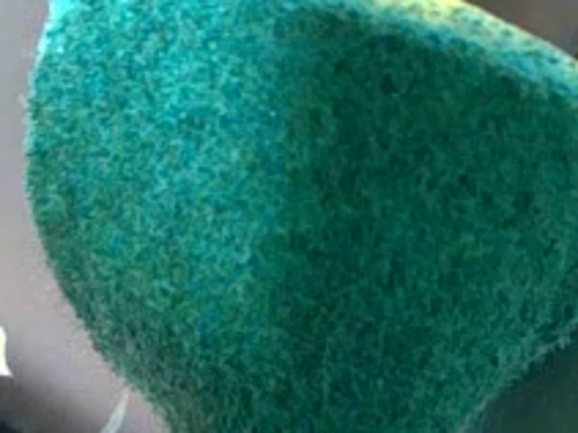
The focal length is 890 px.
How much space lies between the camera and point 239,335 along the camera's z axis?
2.61 inches

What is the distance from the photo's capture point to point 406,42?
0.062 m

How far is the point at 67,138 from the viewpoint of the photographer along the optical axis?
0.066m

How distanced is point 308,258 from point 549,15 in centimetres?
16.9

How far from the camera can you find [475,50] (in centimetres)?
6.3

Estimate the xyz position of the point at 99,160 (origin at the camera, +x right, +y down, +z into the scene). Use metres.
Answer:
(-0.014, -0.004, 0.066)

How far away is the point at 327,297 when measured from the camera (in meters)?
0.065

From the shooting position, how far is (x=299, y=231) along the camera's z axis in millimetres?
64

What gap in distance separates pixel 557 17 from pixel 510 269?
16.3 centimetres

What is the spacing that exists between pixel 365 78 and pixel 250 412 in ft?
0.086

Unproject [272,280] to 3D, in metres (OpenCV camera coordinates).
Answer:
(-0.001, 0.005, 0.065)

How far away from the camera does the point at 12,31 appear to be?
0.678 feet

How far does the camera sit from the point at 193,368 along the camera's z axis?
68mm

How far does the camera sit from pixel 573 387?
0.734 feet

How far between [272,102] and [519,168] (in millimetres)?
19

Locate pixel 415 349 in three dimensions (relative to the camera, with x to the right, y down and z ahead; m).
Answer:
(0.009, 0.010, 0.066)
